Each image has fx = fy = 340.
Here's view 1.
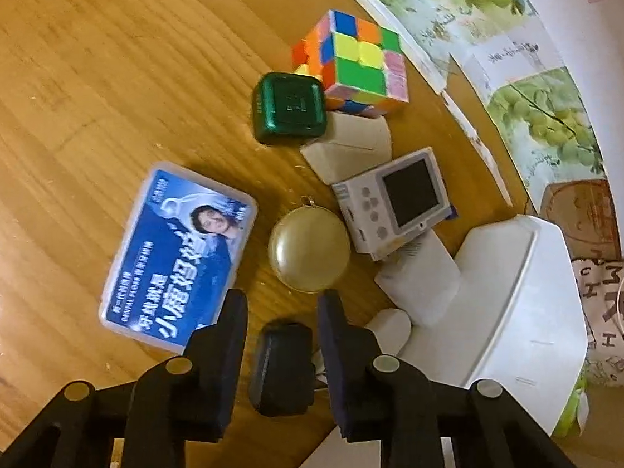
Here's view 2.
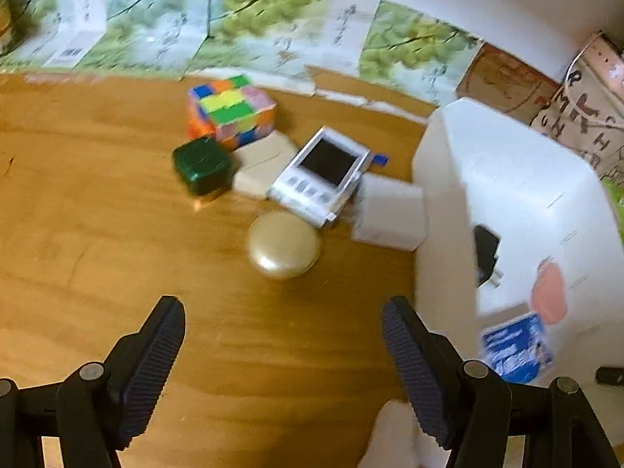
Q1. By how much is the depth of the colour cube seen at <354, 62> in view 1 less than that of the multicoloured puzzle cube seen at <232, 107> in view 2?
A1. 7.9 cm

